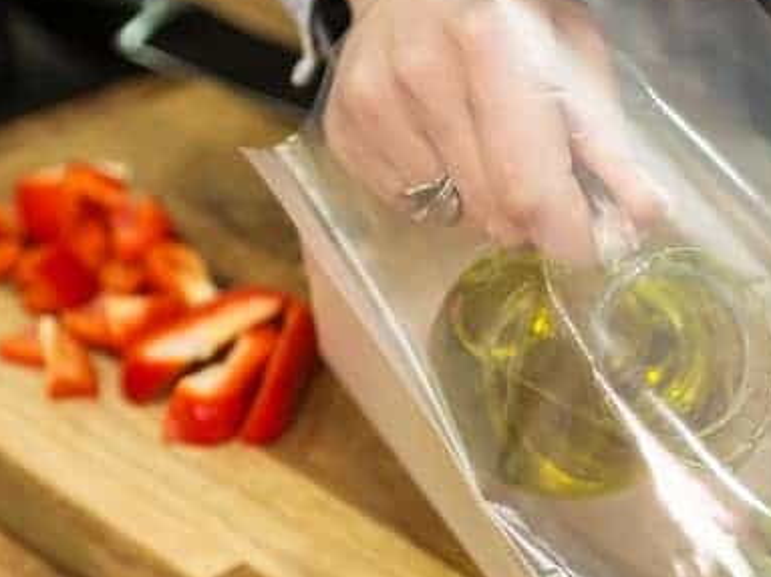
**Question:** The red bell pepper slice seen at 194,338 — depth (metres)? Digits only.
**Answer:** 0.993

